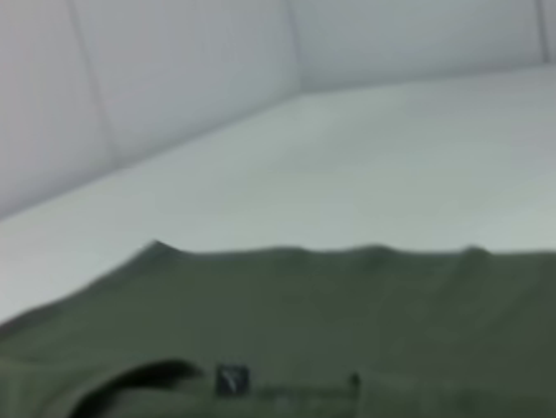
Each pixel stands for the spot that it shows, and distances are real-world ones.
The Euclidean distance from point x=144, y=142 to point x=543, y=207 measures 0.70 m.
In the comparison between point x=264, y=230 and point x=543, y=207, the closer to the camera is point x=543, y=207.
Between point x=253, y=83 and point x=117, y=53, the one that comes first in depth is point x=117, y=53.
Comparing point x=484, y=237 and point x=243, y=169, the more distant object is point x=243, y=169.
